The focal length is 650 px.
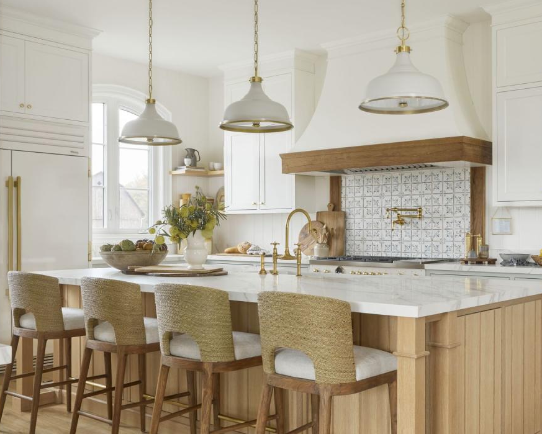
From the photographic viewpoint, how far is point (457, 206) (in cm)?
547

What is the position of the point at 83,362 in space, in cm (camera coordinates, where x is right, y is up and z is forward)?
(-94, -73, 326)

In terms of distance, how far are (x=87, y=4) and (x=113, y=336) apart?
2.86 m

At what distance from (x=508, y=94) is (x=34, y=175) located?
3706 millimetres

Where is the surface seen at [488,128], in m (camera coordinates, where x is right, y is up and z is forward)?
(1.76, 0.71, 5.25)

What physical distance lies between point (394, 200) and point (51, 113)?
9.94 ft

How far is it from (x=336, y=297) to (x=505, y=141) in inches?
117

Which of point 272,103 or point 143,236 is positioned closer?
point 272,103

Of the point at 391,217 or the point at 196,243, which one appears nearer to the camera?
the point at 196,243

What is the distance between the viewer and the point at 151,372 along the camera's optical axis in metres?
3.62

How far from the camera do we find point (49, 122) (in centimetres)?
524

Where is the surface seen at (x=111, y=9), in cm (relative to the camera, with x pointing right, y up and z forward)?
(-123, 160, 501)

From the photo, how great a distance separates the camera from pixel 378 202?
5.97m

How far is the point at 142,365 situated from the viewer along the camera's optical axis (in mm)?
3465

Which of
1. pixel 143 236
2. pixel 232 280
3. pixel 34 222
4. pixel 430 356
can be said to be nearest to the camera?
pixel 430 356

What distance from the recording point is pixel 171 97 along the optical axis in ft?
22.6

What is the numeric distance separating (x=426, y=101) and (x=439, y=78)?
6.01 feet

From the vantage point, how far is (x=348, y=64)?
5725 millimetres

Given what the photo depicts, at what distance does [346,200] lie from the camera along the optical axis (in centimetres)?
622

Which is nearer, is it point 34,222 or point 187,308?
point 187,308

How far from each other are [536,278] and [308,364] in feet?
8.91

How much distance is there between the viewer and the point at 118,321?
3.01m

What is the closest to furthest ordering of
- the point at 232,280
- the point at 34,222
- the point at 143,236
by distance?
the point at 232,280
the point at 34,222
the point at 143,236
